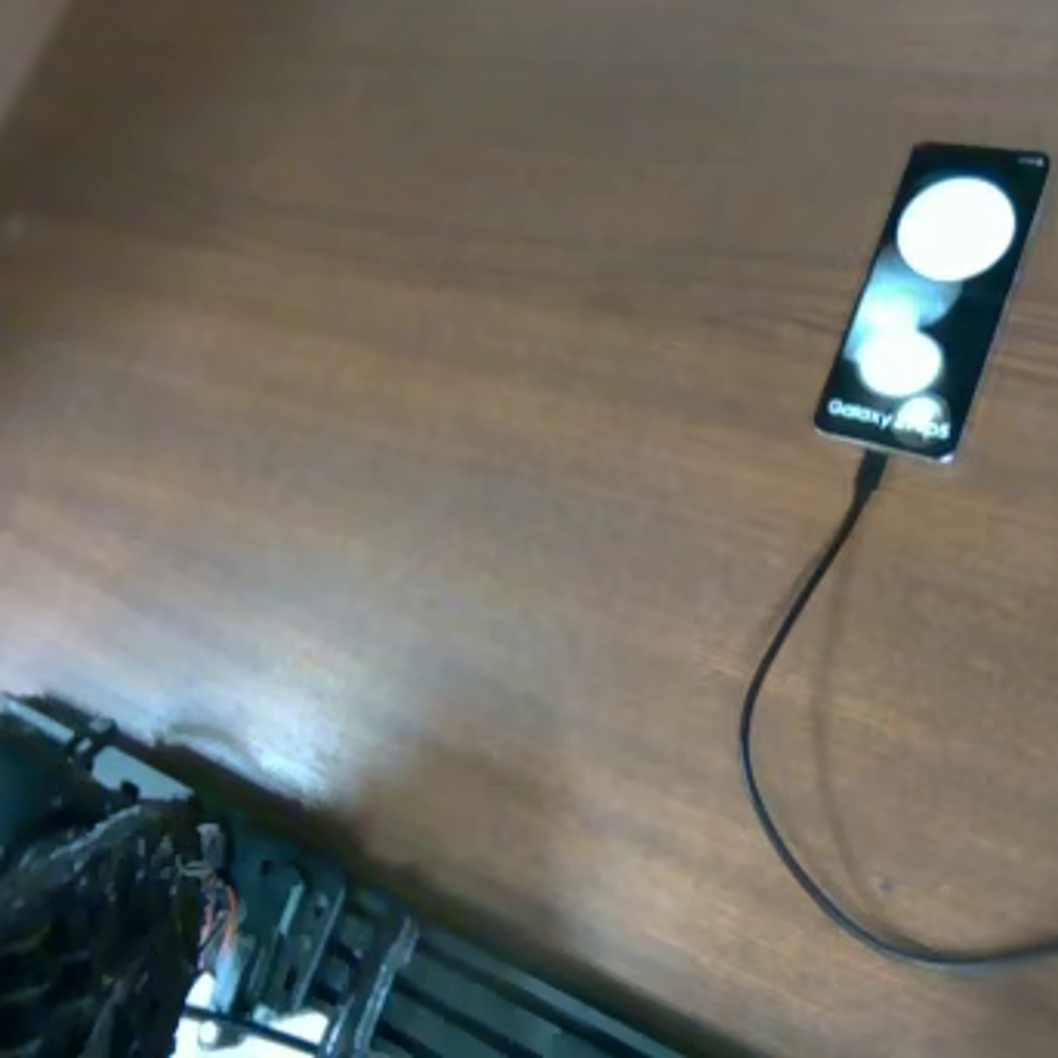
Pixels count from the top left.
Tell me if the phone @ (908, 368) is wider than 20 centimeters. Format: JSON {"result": false}
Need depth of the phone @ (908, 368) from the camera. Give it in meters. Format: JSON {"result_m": 0.482}
